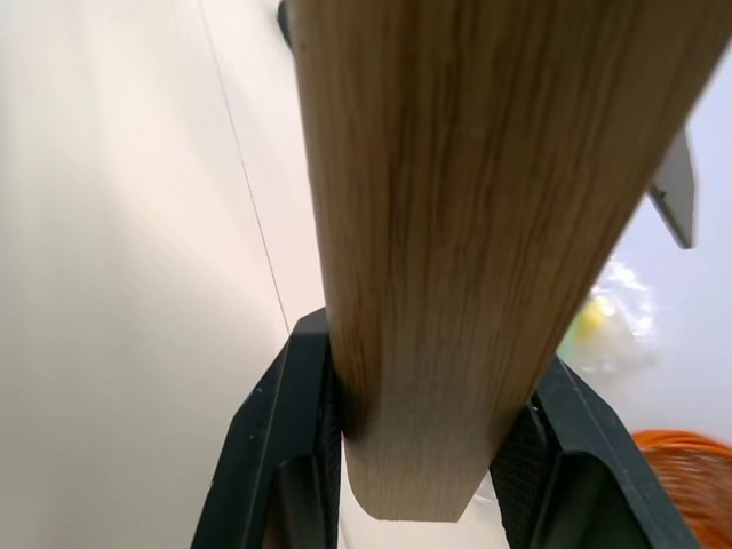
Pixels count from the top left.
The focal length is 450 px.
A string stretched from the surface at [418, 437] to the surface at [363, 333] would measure 26 millimetres.
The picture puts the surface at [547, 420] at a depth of 61 millimetres.
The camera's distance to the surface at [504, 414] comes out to 66 millimetres.
